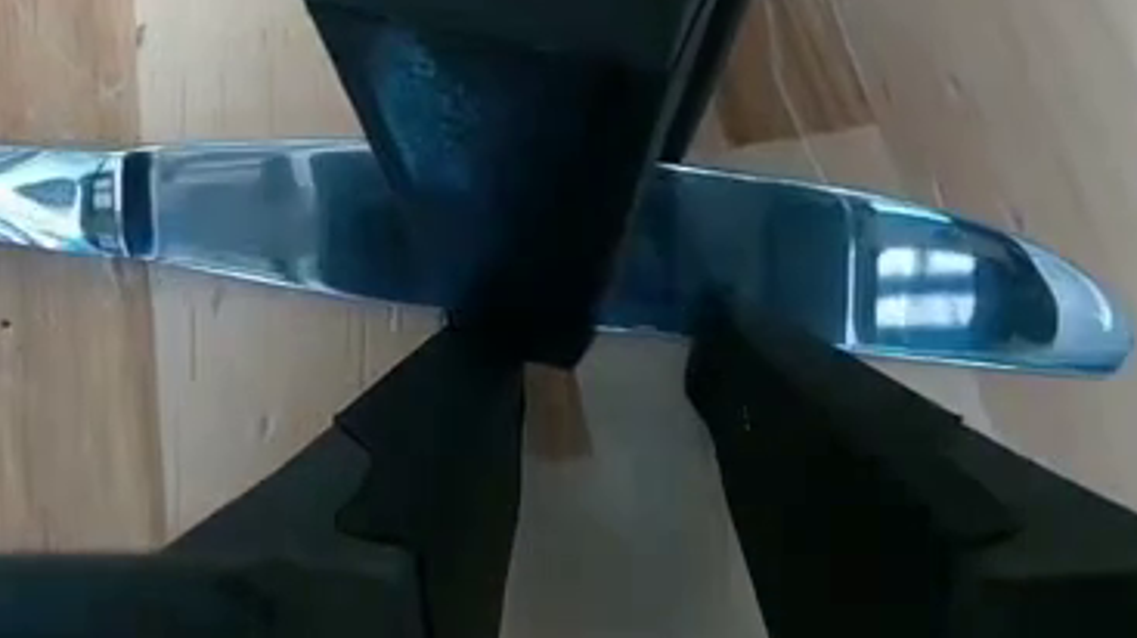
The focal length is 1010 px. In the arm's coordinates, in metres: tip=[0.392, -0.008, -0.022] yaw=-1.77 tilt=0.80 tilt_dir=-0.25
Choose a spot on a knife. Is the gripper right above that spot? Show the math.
Knife: pixel (785, 270)
Going straight down, the gripper lands at: (631, 347)
Error right in the image ≈ 0.016 m
Error up in the image ≈ 0.007 m
Image right, in the arm's axes = (cos(yaw), sin(yaw)) = (cos(-1.77), sin(-1.77)) = (-0.198, -0.980)
Image up, in the arm's axes = (-sin(yaw), cos(yaw)) = (0.980, -0.198)
Move = error right × image right + error up × image up = 0.016 × (-0.198, -0.980) + 0.007 × (0.980, -0.198) = (0.004, -0.017) m
New position = tip + move = (0.392, -0.008) + (0.004, -0.017) = (0.396, -0.025) m
Length of the move = √(0.004² + (-0.017)²) = 0.017 m
Lined up (within 0.02 m)? 0.017 < 0.02, so yes
